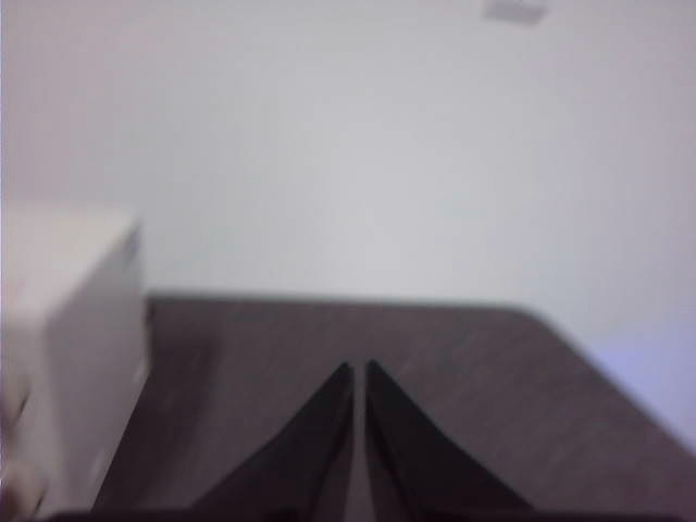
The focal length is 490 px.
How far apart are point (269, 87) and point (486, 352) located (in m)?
0.463

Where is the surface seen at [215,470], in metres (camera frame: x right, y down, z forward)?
(-0.123, 0.185, 0.431)

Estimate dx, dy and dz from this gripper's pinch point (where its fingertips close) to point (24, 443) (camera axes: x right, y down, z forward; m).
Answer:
(-0.190, 0.075, 0.155)

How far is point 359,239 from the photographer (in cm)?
74.6

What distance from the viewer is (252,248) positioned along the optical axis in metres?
0.730

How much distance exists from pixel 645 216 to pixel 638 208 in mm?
21

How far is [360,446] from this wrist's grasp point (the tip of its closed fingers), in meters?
0.386

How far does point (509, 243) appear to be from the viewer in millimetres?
778

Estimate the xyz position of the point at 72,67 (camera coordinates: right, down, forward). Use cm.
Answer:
(-34.5, -23.3, 59.7)

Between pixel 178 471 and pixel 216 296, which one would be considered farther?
pixel 216 296

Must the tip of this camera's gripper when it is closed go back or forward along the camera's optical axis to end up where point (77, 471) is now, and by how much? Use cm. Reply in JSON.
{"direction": "forward", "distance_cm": 17.7}

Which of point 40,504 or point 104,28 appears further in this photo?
point 104,28

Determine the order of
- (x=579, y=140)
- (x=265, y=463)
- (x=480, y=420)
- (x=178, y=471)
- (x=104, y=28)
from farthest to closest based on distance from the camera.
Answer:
(x=579, y=140) → (x=104, y=28) → (x=480, y=420) → (x=178, y=471) → (x=265, y=463)

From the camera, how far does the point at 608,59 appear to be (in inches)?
27.03

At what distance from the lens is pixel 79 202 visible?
0.665 m

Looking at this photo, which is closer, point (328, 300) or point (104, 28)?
point (104, 28)

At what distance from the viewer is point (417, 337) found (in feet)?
2.300

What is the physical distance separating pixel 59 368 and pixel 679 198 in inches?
33.93

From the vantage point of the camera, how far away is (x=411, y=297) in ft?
2.616

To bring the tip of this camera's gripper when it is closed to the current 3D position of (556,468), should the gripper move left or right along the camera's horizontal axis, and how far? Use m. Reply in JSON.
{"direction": "right", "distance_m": 0.195}

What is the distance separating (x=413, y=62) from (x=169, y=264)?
0.449 m

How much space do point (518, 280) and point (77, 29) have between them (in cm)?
70.7

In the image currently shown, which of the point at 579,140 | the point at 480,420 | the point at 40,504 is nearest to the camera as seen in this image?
the point at 40,504

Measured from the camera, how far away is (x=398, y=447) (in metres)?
0.080

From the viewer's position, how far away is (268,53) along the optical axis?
0.623 metres

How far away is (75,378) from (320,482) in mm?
266

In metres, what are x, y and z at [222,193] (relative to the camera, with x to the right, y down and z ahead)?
(-0.188, -0.093, 0.687)
